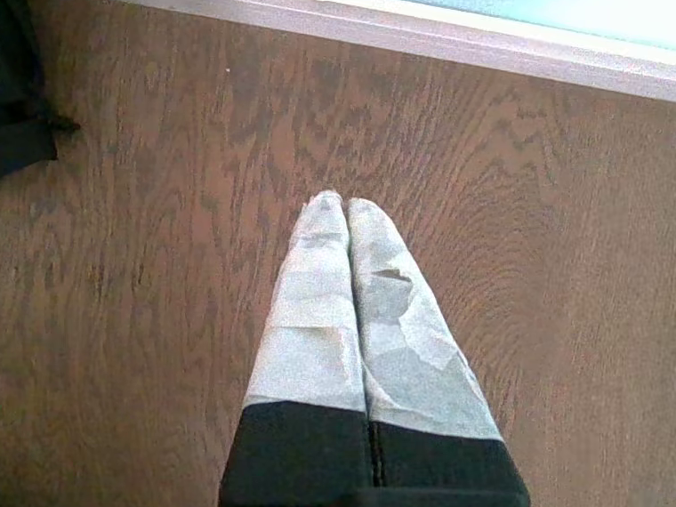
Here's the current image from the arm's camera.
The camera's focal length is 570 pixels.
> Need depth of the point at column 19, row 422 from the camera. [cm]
About 52.0 cm.
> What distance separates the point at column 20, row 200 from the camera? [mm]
About 508 mm.
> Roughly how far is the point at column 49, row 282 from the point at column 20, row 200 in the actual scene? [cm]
About 8.1 cm.
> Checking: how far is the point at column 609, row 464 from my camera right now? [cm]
About 57.7 cm.
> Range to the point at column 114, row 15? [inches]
About 19.9 in.
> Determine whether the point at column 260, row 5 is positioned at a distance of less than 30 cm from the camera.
No.
